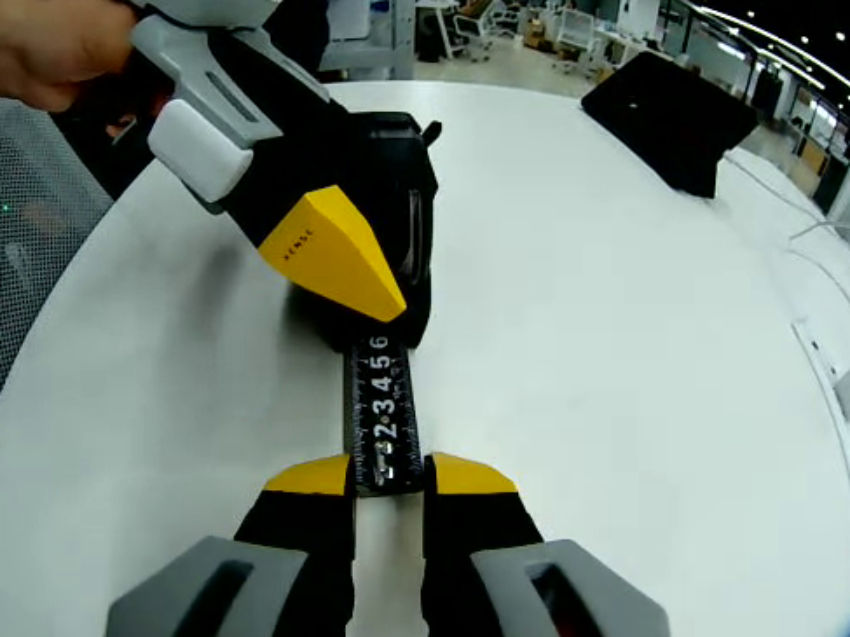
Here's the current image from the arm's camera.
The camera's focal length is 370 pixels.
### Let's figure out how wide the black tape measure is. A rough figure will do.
24 mm

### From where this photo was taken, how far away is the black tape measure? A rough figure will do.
117 mm

